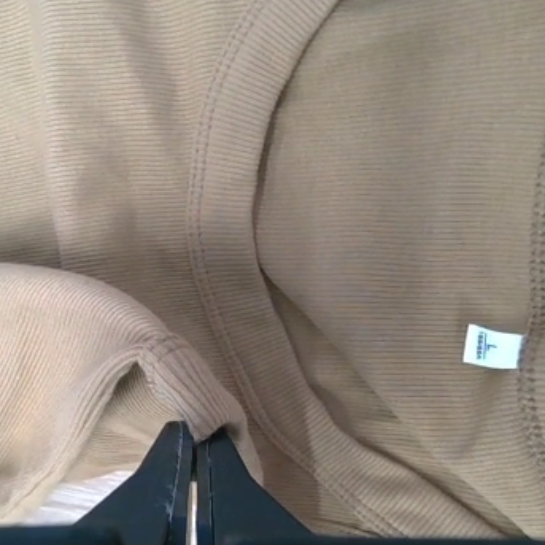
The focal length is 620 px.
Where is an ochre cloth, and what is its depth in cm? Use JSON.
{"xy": [129, 207], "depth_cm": 20.4}
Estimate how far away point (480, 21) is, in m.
0.156
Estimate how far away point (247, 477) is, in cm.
10.6
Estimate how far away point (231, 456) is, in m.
0.117
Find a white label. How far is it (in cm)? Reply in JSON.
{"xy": [496, 350], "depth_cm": 16.8}
